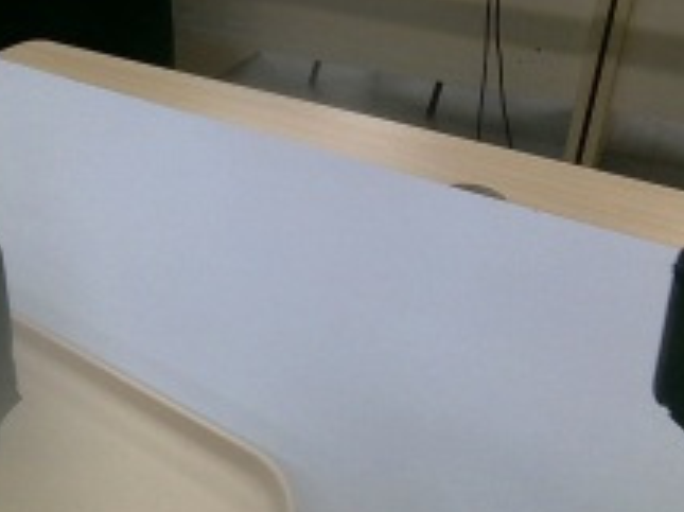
Q: What's the camera's distance to the spot at (259, 157)? Use mm.
A: About 478 millimetres.
Q: What is the direct line distance between the spot at (128, 65) and the spot at (294, 157)? Use mm.
A: About 297 millimetres.
Q: Is it the spot at (33, 166) or the spot at (128, 65) that's farther from the camera?
A: The spot at (128, 65).
Q: Is the spot at (548, 182) set back farther from the camera than the spot at (497, 408)?
A: Yes.
